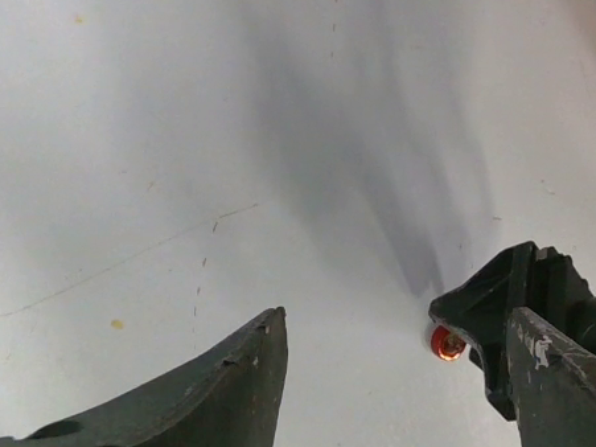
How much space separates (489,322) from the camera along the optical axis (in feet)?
0.975

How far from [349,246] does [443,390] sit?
129mm

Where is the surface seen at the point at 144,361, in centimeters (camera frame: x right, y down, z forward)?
(-7.7, 7.1, 30.7)

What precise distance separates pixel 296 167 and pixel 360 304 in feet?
0.306

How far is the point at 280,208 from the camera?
12.79 inches

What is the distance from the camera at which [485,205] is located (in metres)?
0.376

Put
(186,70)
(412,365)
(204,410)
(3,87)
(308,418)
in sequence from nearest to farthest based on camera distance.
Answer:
(204,410)
(3,87)
(186,70)
(308,418)
(412,365)

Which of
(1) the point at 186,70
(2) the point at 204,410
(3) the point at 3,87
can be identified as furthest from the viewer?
(1) the point at 186,70

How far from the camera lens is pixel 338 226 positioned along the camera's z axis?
0.338m

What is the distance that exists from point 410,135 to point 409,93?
0.026 metres

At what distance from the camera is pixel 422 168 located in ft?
1.163

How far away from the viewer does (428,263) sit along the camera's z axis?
36.4 cm

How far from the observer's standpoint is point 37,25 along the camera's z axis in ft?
0.908

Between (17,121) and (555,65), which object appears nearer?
(17,121)

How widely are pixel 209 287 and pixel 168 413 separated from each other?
0.765ft

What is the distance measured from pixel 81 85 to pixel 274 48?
3.77 inches

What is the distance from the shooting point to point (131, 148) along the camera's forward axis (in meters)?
0.295

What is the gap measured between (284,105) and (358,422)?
0.200m

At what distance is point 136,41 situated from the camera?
0.291m

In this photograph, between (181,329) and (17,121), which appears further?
(181,329)

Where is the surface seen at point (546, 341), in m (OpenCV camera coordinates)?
(0.049, 0.023, 0.106)

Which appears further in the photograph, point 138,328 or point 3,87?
point 138,328

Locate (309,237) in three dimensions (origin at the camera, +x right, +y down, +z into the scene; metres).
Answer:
(0.008, 0.008, 0.333)
